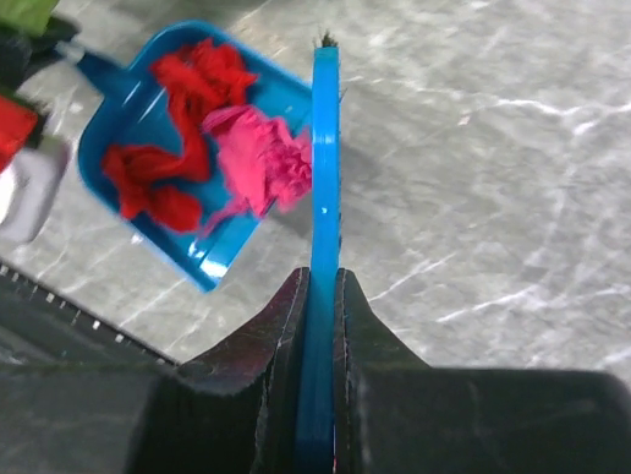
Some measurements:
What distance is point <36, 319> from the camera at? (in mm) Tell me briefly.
The camera sees point <36, 319> at a depth of 392 mm.
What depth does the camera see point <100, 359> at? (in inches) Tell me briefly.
The range from the camera to point <100, 359> is 15.6 in.
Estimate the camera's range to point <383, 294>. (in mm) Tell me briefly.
The depth of point <383, 294> is 379 mm.
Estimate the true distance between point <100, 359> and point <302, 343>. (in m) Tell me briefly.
The segment joining point <100, 359> and point <302, 343> has a length of 0.350 m.
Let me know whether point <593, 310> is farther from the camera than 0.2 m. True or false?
True
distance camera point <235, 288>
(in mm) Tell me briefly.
The estimated depth of point <235, 288> from the camera is 383 mm.
